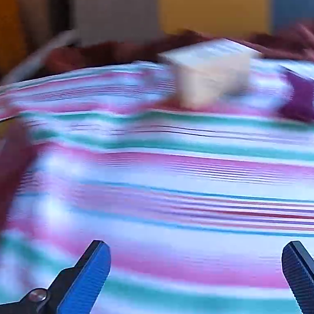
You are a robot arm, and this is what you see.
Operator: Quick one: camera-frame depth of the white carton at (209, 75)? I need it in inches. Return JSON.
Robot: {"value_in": 10.1}
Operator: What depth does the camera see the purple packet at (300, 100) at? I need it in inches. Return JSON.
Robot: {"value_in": 8.8}
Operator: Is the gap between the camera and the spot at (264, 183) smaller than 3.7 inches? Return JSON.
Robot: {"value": false}
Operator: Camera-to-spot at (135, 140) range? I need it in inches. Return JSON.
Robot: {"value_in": 9.8}
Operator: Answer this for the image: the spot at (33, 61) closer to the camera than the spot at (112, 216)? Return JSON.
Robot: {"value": false}
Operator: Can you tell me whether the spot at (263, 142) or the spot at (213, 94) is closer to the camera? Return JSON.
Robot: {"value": "spot at (263, 142)"}
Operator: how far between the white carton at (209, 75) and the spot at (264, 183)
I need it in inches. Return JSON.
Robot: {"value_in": 5.3}
